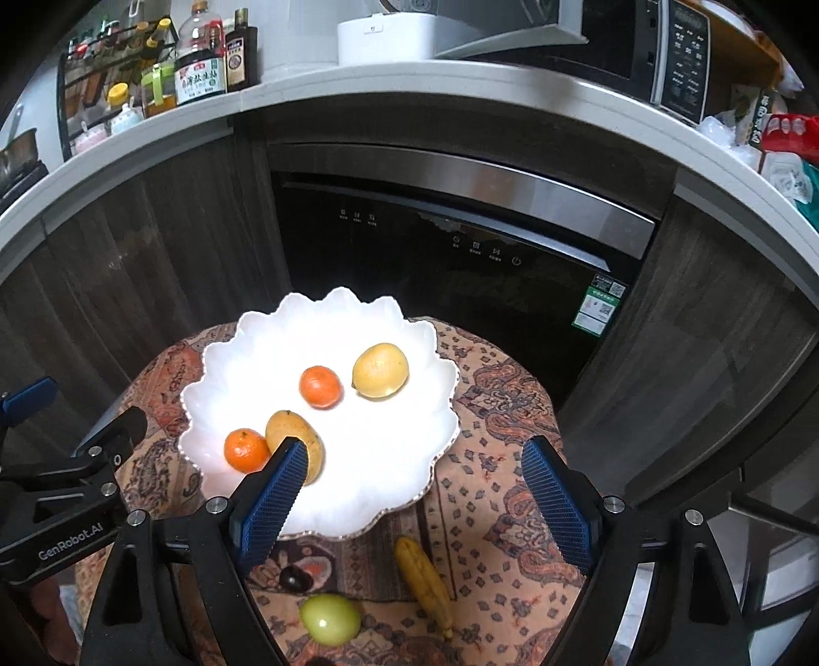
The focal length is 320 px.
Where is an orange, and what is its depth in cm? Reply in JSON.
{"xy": [320, 387], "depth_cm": 31.8}
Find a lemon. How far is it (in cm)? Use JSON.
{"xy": [382, 368], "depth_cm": 31.8}
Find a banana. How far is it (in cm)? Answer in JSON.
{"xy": [422, 579], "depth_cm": 20.5}
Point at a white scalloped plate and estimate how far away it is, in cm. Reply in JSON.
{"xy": [382, 447], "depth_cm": 30.9}
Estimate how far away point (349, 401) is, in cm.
34.3
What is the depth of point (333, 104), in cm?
32.3
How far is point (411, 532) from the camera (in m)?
0.26
